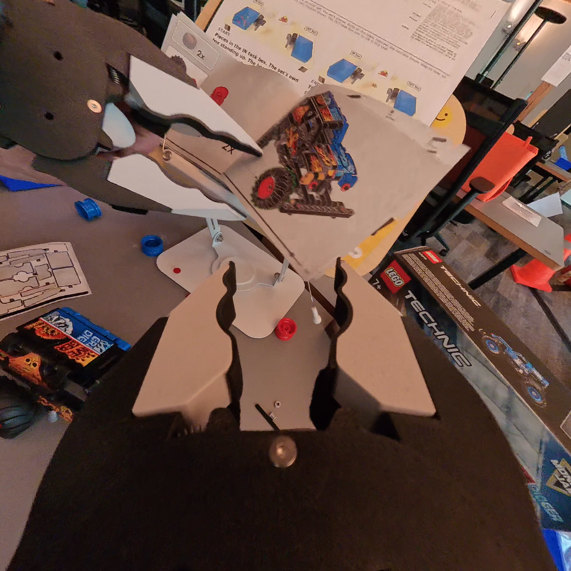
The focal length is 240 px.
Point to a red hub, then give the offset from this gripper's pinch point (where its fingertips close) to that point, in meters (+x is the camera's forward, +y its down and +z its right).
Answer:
(285,329), offset (0.224, 0.084, 0.000)

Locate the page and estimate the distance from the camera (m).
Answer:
(355, 173), 0.184 m

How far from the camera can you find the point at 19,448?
8.76 inches

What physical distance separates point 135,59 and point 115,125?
41mm

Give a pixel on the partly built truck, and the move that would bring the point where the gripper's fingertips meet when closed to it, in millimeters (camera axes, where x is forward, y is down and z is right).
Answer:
(62,349), offset (45, 67, -184)

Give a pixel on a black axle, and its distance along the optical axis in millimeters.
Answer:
(266,415), 301 millimeters

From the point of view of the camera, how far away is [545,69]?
4.005 meters

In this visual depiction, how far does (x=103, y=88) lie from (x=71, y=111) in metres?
0.023

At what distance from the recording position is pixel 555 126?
2.759m

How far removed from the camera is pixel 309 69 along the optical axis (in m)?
0.269

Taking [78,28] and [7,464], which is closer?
[78,28]

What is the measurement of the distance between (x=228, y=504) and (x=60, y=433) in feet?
1.012

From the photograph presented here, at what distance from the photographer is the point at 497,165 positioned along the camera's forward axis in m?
1.226

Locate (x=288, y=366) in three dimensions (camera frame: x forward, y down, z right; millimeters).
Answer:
(354, 119, 4)

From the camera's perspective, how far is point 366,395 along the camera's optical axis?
64mm

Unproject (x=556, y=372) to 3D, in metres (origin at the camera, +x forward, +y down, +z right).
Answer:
(1.704, 0.621, 1.928)

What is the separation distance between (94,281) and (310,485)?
406 mm

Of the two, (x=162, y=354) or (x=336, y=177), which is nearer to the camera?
(x=162, y=354)

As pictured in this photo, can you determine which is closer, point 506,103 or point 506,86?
point 506,103

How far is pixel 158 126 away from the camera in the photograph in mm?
179

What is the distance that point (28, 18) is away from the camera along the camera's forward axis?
0.389 ft

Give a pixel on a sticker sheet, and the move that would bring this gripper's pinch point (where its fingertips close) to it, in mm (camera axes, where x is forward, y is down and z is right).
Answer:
(37, 275), offset (164, 1, -329)
